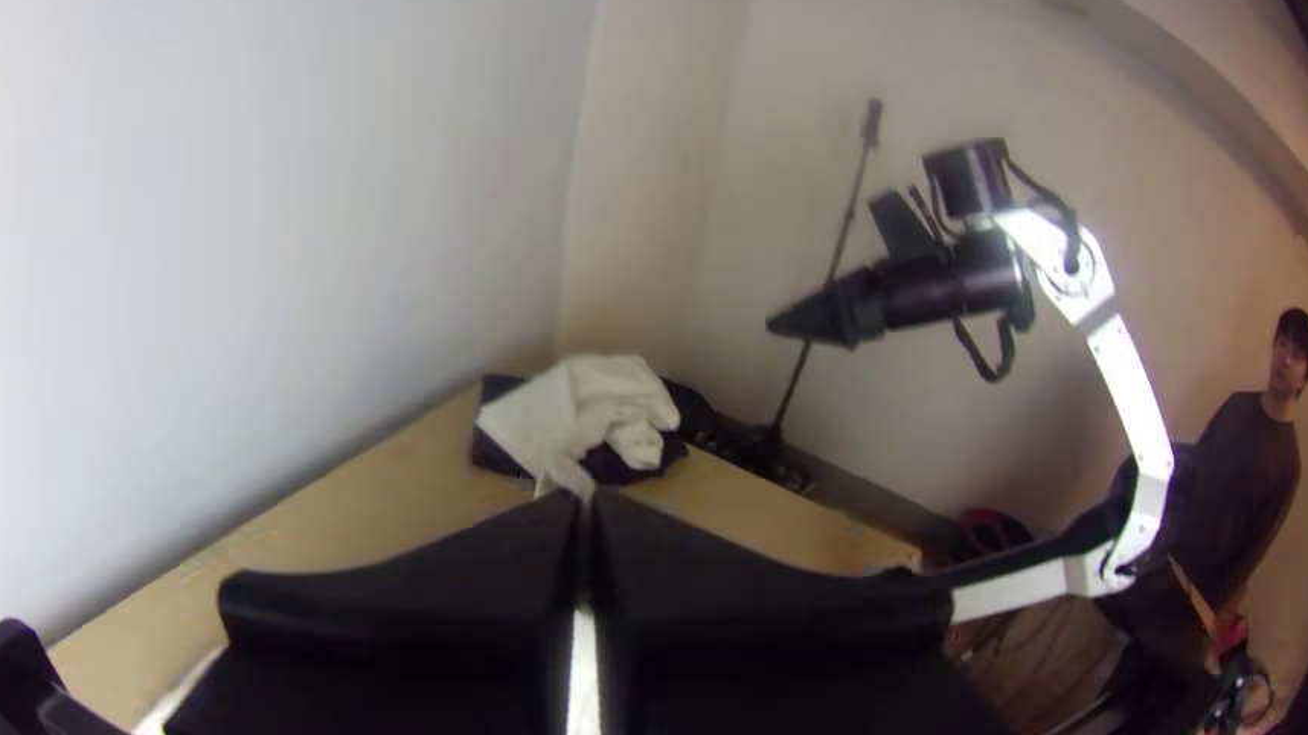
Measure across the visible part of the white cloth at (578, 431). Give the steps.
Actual span ≈ 23.1 cm
Edges: (521, 464), (662, 383)
Apparent span = sqrt((662 - 521)^2 + (464 - 383)^2) = 163 px
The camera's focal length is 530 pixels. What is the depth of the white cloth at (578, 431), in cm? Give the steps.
Distance = focal length * actual span / apparent span = 530 * 23.1 / 163 = 75.1 cm
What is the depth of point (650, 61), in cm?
114.8
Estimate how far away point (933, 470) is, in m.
1.795
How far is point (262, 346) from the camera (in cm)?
60.4
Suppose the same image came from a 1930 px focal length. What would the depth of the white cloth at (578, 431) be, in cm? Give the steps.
Distance = focal length * actual span / apparent span = 1930 * 23.1 / 163 = 273.5 cm
